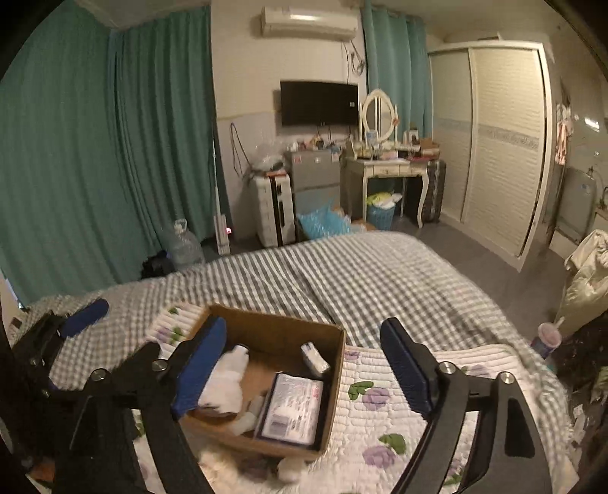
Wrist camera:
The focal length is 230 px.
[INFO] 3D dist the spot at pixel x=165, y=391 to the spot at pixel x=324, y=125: 2.22 m
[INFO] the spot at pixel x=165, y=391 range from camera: 0.06 m
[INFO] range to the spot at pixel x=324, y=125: 1.90 m
